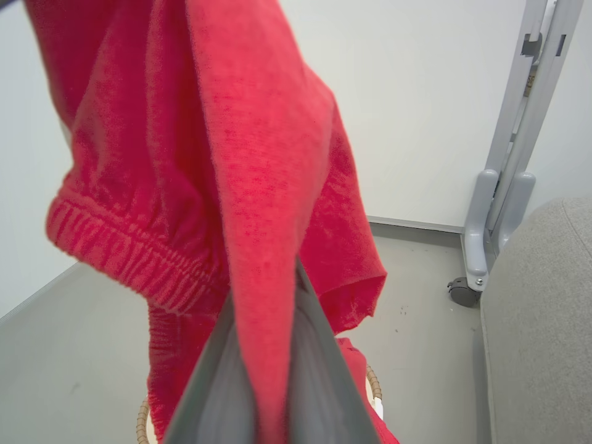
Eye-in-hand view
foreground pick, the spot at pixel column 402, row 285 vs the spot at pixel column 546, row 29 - the spot at pixel column 546, row 29
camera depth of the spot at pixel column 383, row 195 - 814 mm
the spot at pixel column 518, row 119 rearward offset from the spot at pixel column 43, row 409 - 120 mm
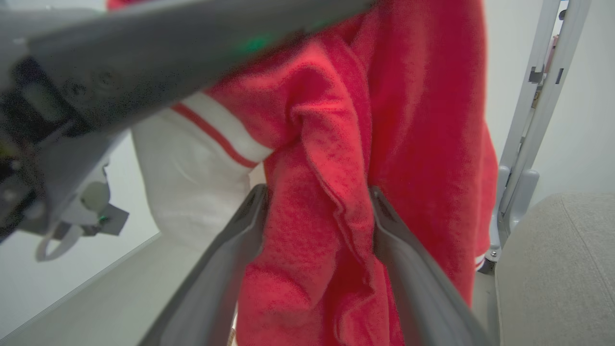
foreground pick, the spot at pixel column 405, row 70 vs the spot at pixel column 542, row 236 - the spot at pixel column 405, row 70
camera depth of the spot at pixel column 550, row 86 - 526 mm
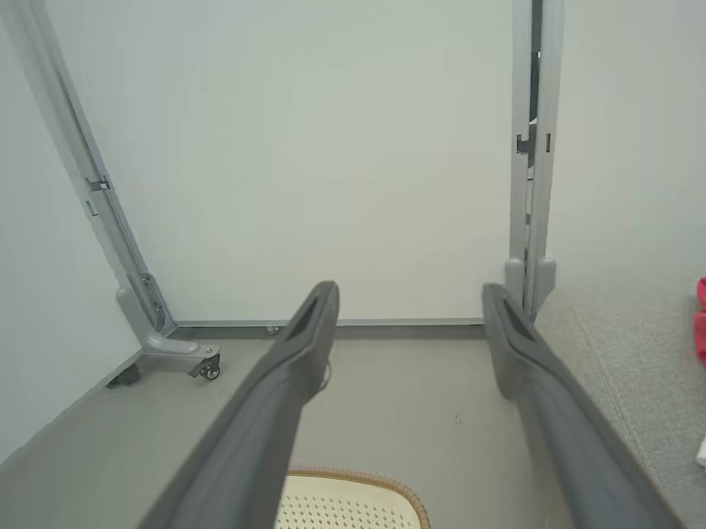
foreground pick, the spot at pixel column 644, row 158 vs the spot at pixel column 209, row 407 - the spot at pixel column 644, row 158
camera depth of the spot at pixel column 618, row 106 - 591 mm
